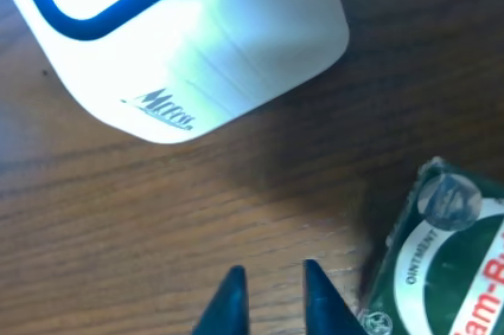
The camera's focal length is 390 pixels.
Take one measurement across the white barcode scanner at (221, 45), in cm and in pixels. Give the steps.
True size: about 10.3 cm
Endpoints: (40, 45), (346, 45)
Apparent size = 346 - 40 = 306 px
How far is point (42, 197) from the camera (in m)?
0.199
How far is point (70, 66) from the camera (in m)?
0.117
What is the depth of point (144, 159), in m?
0.183
